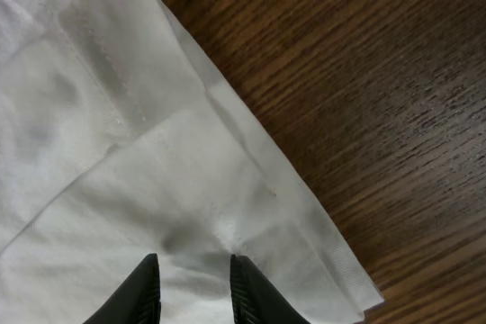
**In 3D, how far are the fingertips from the white cloth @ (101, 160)?
a: 104 millimetres b: 220 millimetres c: 49 millimetres**
c

